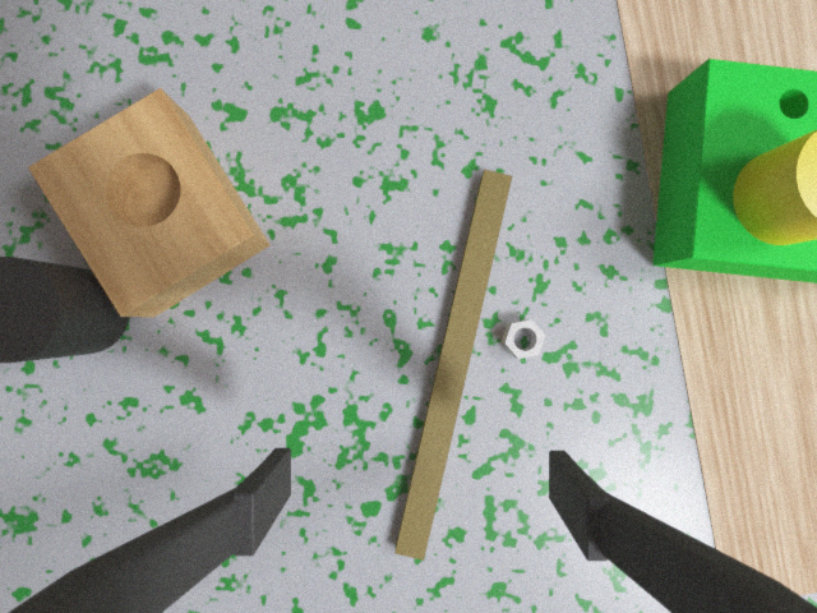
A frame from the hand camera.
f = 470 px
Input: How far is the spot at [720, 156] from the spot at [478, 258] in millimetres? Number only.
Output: 106
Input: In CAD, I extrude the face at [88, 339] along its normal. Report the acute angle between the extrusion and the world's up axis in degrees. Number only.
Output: 90
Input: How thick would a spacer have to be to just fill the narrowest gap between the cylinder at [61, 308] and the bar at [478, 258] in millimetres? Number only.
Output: 142
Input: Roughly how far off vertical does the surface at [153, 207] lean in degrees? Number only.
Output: 90
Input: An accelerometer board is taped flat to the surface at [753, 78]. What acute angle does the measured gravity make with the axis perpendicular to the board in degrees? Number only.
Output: 0
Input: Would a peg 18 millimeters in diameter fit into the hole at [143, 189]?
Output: Yes
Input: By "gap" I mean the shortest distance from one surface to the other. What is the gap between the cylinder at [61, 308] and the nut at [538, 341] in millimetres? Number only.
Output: 171
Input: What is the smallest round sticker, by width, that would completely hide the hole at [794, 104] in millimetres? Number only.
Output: 13
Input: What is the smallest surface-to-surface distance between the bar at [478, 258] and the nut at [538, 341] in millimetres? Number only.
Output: 13
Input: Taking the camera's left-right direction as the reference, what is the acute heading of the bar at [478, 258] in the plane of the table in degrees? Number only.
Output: 77
